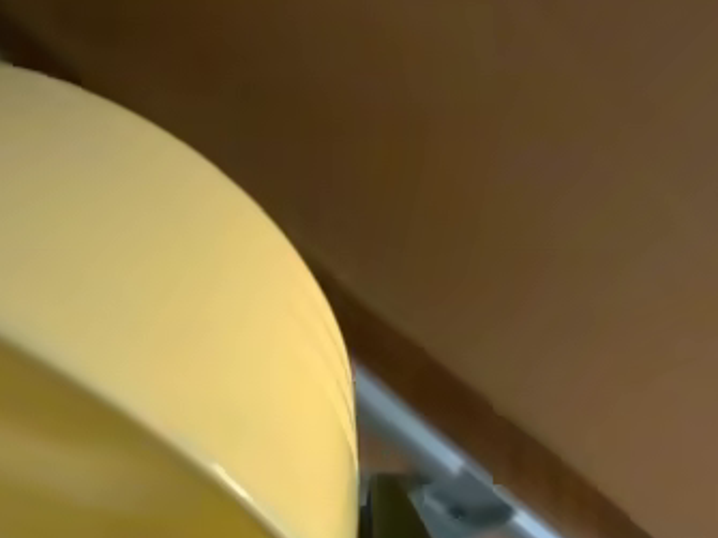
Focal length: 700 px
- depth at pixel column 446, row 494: 277 millimetres
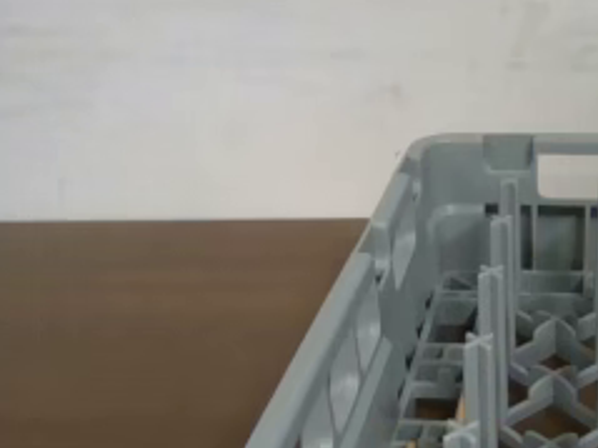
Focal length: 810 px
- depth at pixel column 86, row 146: 689 millimetres
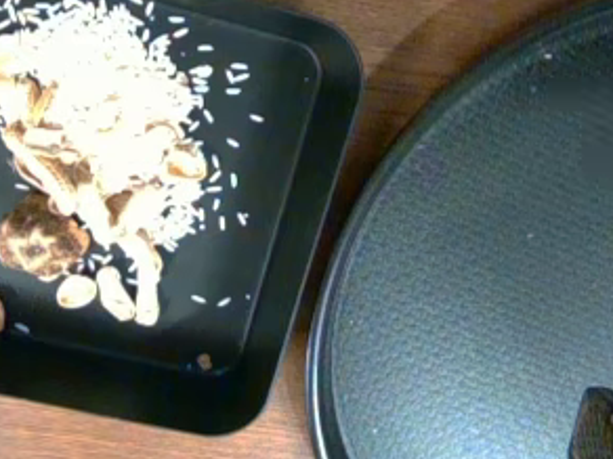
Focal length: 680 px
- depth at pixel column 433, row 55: 320 millimetres
